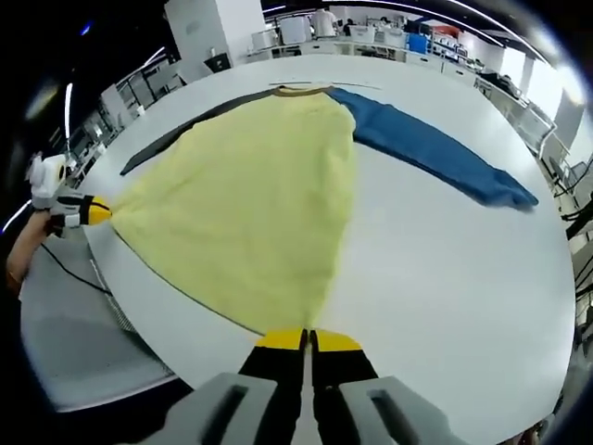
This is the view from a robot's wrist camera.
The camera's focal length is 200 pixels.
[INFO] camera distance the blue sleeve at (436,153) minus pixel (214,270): 3.9 cm.
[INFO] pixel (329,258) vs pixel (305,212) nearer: Pixel (329,258).
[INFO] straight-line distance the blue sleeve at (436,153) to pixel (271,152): 21.1 cm.
